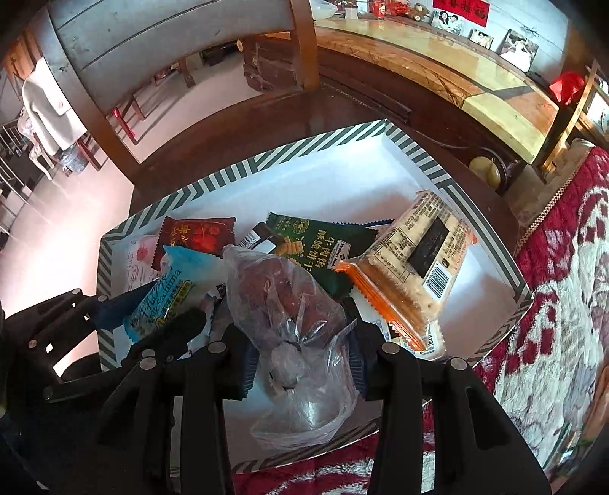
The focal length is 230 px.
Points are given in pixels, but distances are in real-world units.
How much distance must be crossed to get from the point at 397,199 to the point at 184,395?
0.21 metres

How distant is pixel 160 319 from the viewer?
109 millimetres

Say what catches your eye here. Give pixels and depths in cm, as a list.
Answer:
- plastic bag (282, 301): 9.2 cm

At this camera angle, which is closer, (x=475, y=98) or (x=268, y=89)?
(x=475, y=98)

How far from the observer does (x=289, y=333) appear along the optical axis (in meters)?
0.09

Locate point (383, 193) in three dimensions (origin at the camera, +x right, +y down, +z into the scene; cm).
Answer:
(7.6, -5.2, 20.4)

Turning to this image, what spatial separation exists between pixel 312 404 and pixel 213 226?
0.15 m

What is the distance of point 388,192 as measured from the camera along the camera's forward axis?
0.669ft

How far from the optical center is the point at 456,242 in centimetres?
14.3

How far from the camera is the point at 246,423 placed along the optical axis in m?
0.13

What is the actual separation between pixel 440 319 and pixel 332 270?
0.09 metres

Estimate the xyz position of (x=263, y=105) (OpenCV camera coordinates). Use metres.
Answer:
(-0.058, -0.221, 0.310)

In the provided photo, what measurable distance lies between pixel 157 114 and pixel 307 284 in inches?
72.40

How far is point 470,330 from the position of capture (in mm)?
137

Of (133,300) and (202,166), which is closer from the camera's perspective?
(133,300)

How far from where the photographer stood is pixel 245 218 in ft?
0.68

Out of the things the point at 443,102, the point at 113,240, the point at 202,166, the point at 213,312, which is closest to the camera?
the point at 213,312

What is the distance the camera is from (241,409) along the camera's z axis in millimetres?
133
